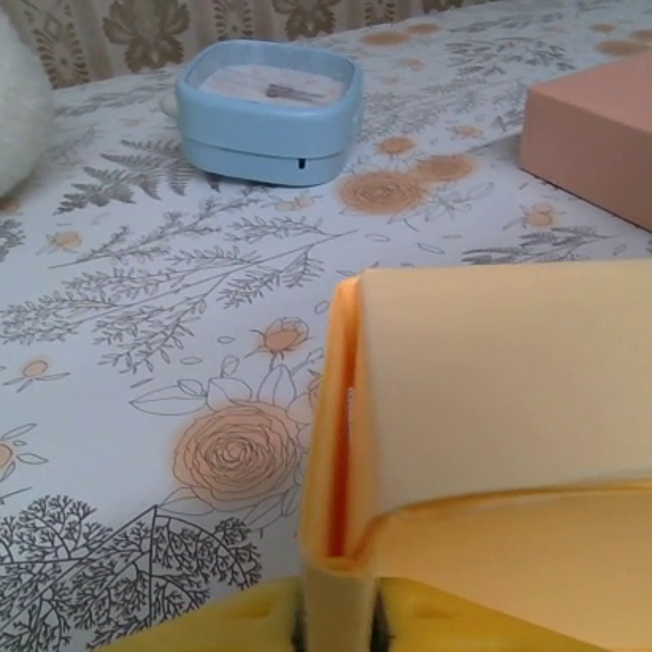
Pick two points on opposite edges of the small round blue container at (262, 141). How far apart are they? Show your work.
Real size ≈ 9.1 cm
Opposite edges: (178, 104), (361, 121)
Apparent size = √((361 - 178)² + (121 - 104)²) = 184 px
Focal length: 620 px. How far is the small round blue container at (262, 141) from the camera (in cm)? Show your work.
Depth = focal length · real size / apparent size = 620 · 9.1 / 184 = 30.7 cm
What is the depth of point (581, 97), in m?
0.278
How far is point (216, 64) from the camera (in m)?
0.339
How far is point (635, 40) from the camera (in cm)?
46.6
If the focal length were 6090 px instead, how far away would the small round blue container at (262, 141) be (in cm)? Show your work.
Depth = focal length · real size / apparent size = 6090 · 9.1 / 184 = 301.2 cm
